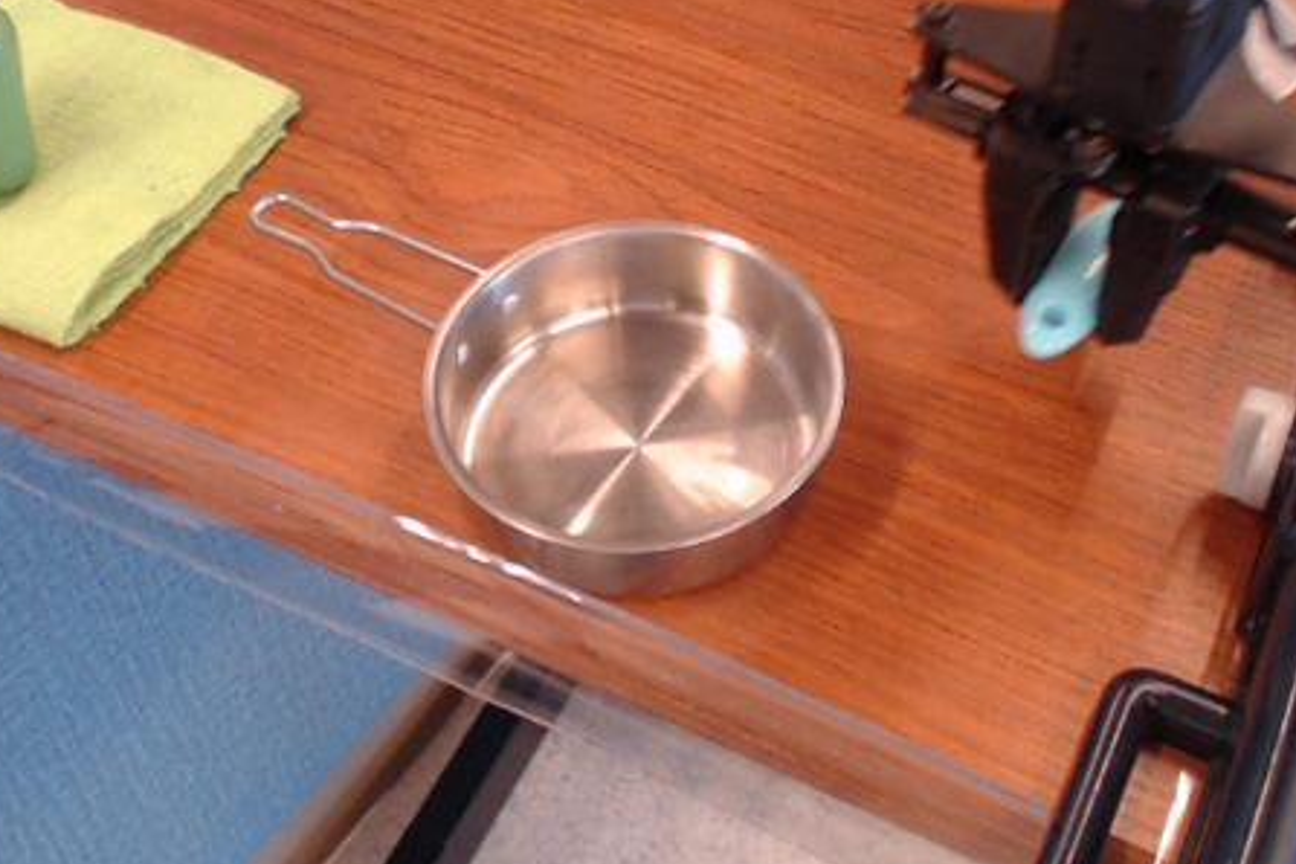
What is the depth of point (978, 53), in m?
0.39
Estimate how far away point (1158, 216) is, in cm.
37.6
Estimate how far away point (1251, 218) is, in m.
0.38
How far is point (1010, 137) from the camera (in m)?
0.39
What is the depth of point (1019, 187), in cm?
39.5
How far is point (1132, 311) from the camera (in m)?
0.40
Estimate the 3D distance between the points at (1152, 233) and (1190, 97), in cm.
3.2
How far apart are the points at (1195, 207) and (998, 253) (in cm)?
5.5
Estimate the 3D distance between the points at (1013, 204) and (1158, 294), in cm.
3.8
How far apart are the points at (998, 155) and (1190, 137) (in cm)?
4.4
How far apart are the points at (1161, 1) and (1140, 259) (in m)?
0.07
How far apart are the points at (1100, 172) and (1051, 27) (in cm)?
3.4
